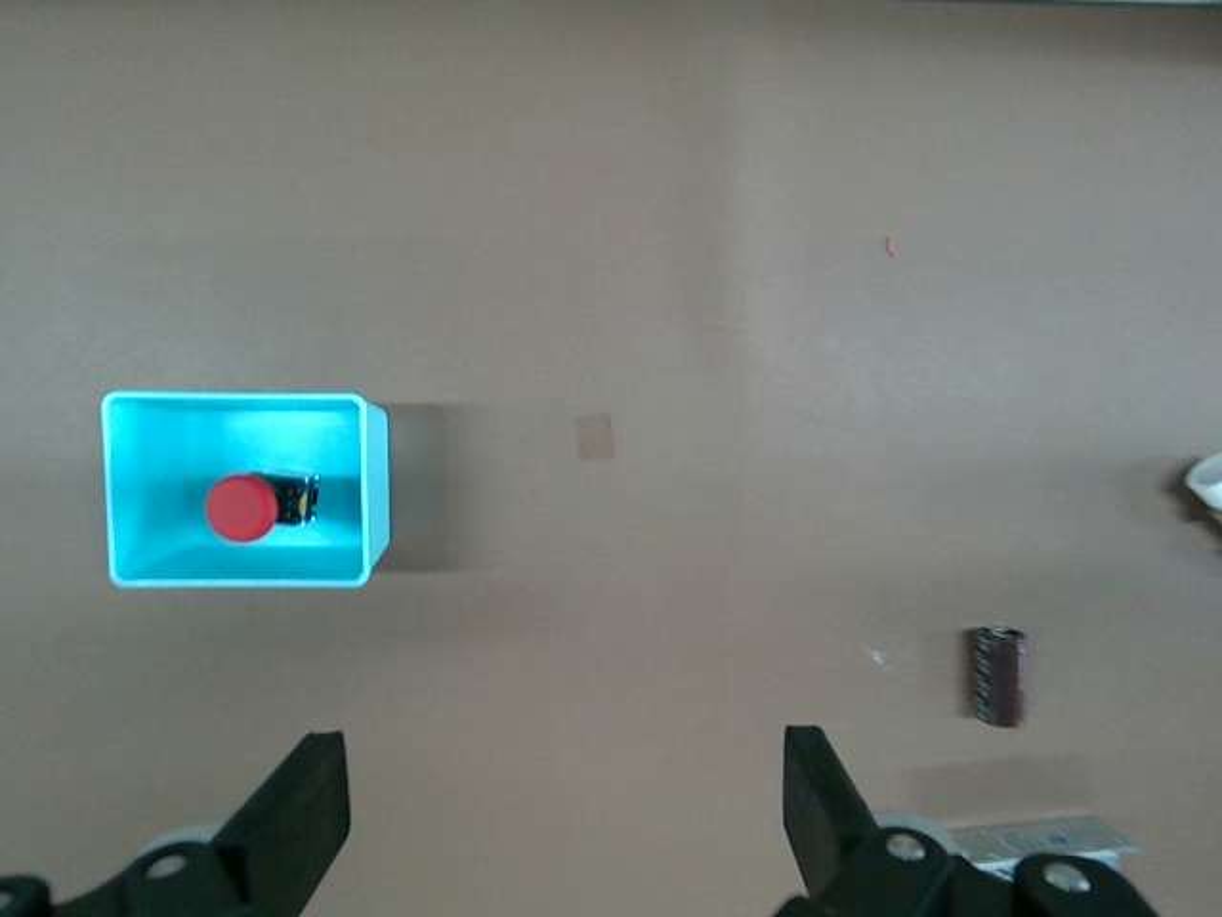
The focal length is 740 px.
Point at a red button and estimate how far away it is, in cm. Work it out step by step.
Pixel: (239, 507)
Opposite edges: (205, 508), (277, 508)
Size in the image = 277 - 205 = 72 px
Real size ≈ 3.8 cm
Distance = focal length * real size / size in the image = 740 * 3.8 / 72 = 39.1 cm
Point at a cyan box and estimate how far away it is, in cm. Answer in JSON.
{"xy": [172, 444], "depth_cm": 45.9}
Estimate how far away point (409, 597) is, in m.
0.490
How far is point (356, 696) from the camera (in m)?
0.493
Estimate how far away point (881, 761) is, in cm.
51.3
